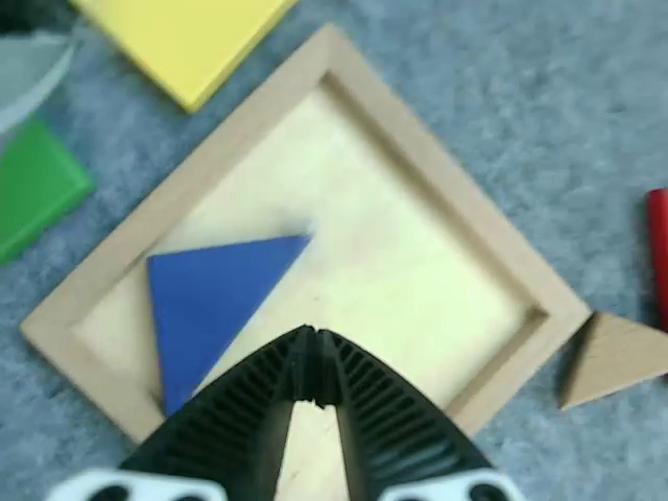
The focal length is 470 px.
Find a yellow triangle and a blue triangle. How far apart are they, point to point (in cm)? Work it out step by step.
Yellow triangle: at (183, 36), depth ≈ 13.5 cm
Blue triangle: at (214, 297), depth ≈ 14.0 cm
Difference across the image ≈ 7.6 cm
Depth difference = 14.0 - 13.5 = 0.5 cm
Straight-line distance = √(difference across the image² + depth difference²) = √(7.6² + 0.5²) = 7.6 cm
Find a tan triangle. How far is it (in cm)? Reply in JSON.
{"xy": [616, 356], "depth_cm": 15.4}
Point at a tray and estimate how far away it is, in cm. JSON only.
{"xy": [438, 157], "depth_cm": 14.4}
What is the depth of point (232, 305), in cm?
14.1
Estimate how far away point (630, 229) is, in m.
0.158
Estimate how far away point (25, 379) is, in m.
0.142
